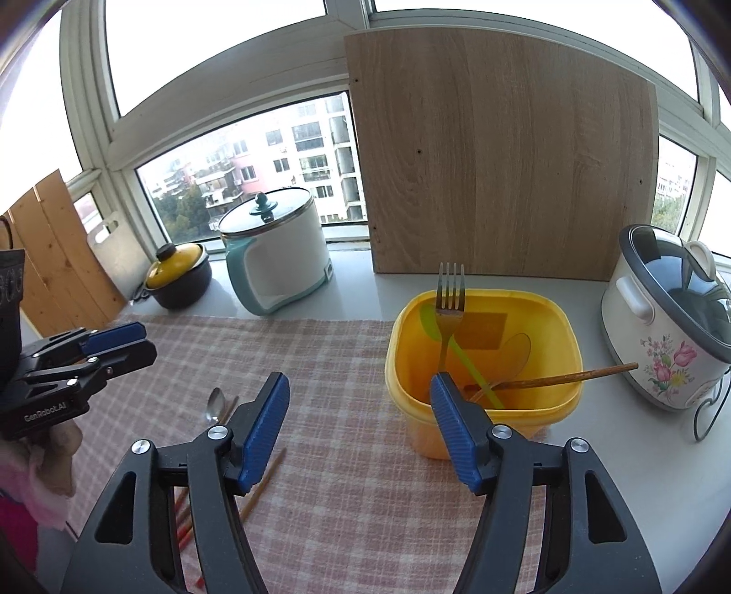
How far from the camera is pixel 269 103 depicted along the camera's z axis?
39.8 centimetres

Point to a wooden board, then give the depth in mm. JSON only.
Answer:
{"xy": [502, 160], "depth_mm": 334}

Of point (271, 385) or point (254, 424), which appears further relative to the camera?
point (271, 385)

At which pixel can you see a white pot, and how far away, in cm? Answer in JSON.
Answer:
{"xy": [278, 255], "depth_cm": 40.1}

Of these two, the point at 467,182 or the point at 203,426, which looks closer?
the point at 203,426

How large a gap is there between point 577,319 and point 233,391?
52.3 centimetres

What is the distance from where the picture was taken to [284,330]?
42.0 cm

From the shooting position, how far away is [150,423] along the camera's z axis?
1.031 ft

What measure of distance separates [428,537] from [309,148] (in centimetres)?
63.3

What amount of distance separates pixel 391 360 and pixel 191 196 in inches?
27.42

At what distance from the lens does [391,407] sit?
30.5 centimetres

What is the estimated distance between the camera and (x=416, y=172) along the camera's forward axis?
0.379 meters

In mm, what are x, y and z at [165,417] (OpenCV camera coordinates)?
(-291, 170, 323)

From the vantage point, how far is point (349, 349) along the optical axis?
0.375 m

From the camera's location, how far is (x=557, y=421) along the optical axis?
0.134m

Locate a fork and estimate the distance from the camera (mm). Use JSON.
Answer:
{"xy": [450, 301], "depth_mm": 222}

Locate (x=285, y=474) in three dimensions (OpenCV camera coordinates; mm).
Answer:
(-81, 185, 259)

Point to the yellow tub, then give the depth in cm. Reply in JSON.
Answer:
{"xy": [525, 418], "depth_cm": 13.8}

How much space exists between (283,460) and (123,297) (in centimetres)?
67.1

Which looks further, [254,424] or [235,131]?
[235,131]

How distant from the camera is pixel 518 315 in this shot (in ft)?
0.729
